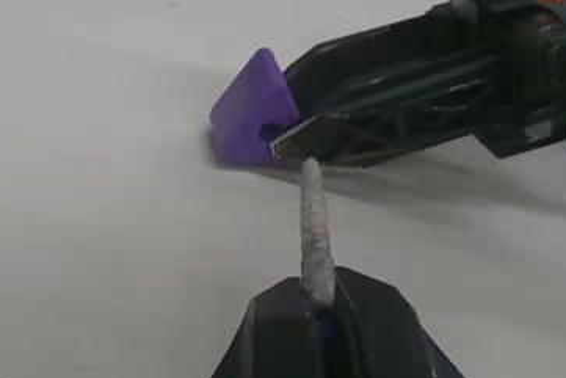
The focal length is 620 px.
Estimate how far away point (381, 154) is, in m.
0.190
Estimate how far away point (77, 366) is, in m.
0.128
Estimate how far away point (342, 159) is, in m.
0.192
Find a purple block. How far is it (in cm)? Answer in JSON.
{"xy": [250, 116], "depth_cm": 19.1}
